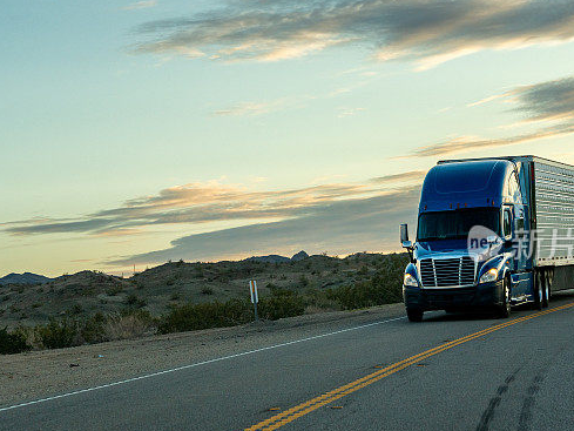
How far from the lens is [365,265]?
79.1 m

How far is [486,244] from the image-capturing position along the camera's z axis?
23.4 metres

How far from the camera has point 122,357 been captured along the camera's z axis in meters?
18.8

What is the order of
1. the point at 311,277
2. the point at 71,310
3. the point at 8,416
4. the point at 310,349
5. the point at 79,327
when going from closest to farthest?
the point at 8,416 → the point at 310,349 → the point at 79,327 → the point at 71,310 → the point at 311,277

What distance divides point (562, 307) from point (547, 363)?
46.7 feet

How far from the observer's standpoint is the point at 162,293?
5745 centimetres

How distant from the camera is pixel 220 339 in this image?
21.9 m

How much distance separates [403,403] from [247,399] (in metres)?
1.97

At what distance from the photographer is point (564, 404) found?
1016 centimetres

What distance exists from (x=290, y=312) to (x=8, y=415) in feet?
70.4

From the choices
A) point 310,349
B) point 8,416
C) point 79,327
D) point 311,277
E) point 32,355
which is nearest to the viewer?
point 8,416

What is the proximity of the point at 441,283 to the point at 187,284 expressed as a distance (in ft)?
133

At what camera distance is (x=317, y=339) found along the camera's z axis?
767 inches

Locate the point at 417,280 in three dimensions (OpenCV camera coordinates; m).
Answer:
(3.39, 1.69, 23.11)

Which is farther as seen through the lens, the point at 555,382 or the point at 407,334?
the point at 407,334

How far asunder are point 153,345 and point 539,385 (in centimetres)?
1219

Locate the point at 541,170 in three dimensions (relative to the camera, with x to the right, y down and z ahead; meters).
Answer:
(7.62, -1.33, 26.82)

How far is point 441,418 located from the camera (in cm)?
938

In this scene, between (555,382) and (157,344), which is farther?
(157,344)

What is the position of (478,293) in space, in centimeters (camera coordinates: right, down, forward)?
(488, 199, 2273)

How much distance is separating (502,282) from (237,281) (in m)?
51.2

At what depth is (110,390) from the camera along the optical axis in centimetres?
1267
